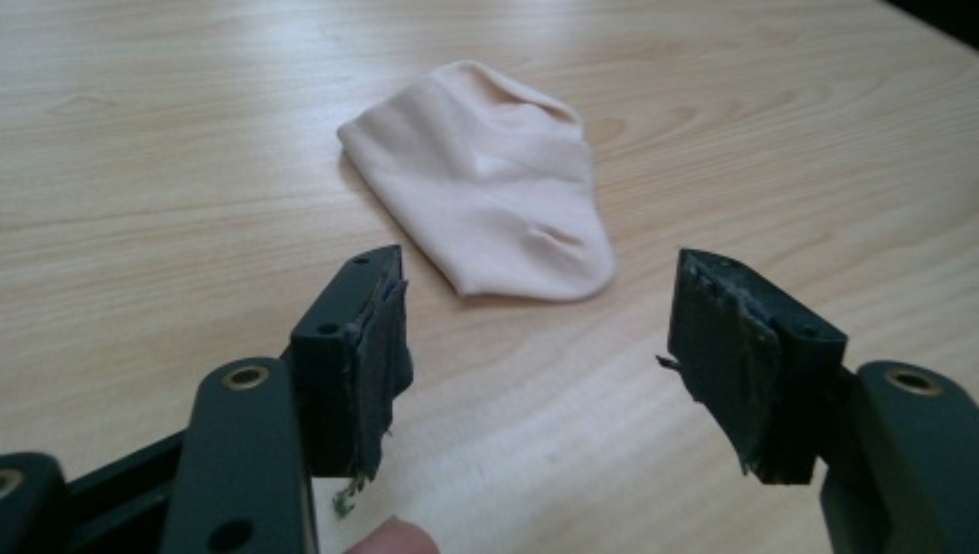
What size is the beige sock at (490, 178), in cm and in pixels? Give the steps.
True size ≈ 9.5 cm
Opposite edges: (425, 76), (566, 298)
Apparent size = sqrt((566 - 425)^2 + (298 - 76)^2) = 263 px
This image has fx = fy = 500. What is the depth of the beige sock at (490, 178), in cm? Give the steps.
Depth = focal length * true size / apparent size = 500 * 9.5 / 263 = 18.1 cm
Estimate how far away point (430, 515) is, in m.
0.119
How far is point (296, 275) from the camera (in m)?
0.155
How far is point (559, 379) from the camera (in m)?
0.148
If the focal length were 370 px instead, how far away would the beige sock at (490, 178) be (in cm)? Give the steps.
Depth = focal length * true size / apparent size = 370 * 9.5 / 263 = 13.4 cm
